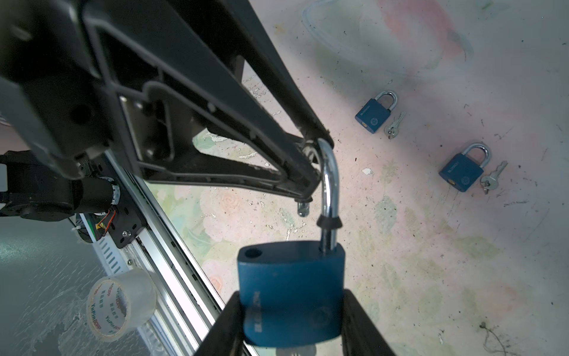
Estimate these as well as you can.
- Whats the length of the padlock at (461, 172)
I need it in metres. Tell me briefly.
- 0.068 m or so.
- Order the tape roll and the key at (489, 181) by distance to the camera: which is closest? Tell me briefly.
- Should be the key.
- So how far is the padlock at (461, 172) from the key at (489, 181) in metres? Tell me briefly.
- About 0.042 m.
- What is the depth value of the padlock at (461, 172) in metres? Answer in a sentence.
- I'd say 0.269 m.
